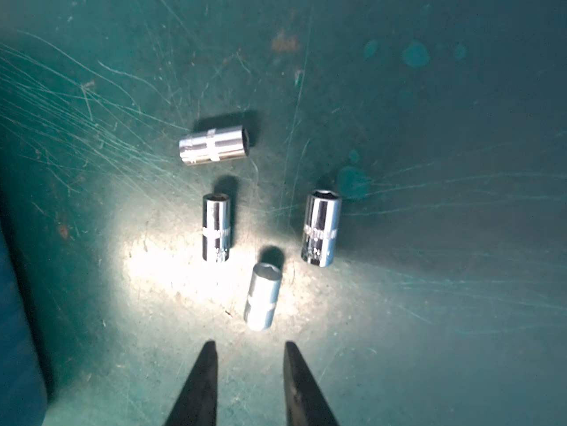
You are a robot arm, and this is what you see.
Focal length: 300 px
fingers to the small shiny socket at (265, 283) how far
A: 0.033 meters
B: 0.020 meters
C: 0.012 meters
Answer:
A
